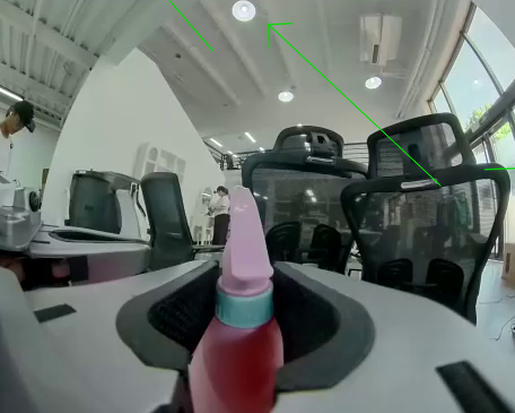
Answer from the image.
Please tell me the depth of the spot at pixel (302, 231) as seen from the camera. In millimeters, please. That's 642 mm.
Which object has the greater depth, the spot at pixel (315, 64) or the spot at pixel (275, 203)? The spot at pixel (315, 64), it's more distant.
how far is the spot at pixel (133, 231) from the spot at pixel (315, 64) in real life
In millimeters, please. About 5656 mm.
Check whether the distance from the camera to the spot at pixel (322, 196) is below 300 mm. No.
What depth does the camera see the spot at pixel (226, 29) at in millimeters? Close to 3050 mm.
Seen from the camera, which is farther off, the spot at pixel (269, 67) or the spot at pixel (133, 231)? The spot at pixel (269, 67) is the more distant one.
